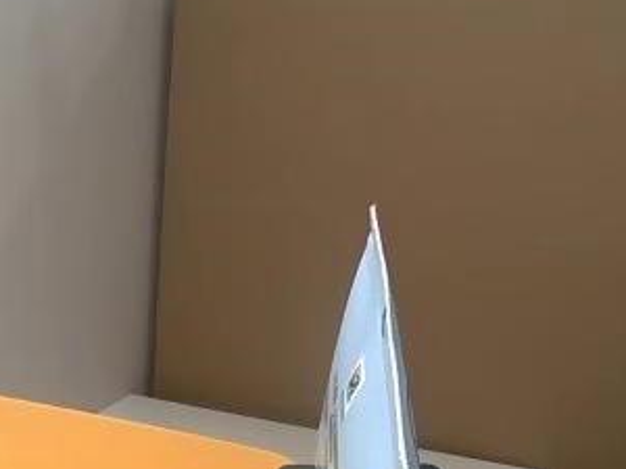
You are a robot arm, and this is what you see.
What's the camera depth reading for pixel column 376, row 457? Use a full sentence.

The distance from the camera to pixel column 376, row 457 is 14.3 centimetres.

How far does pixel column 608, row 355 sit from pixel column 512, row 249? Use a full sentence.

As the crow flies, pixel column 512, row 249 to pixel column 608, row 355 is 14.7 centimetres.

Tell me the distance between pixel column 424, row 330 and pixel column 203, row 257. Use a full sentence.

Going straight from pixel column 424, row 330 to pixel column 203, row 257 covers 27.5 centimetres.

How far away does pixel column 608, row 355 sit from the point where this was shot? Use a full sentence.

The photo places pixel column 608, row 355 at a depth of 82.7 centimetres.

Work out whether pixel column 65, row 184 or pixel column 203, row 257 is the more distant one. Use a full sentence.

Checking pixel column 65, row 184 against pixel column 203, row 257, the farther from the camera turns out to be pixel column 203, row 257.

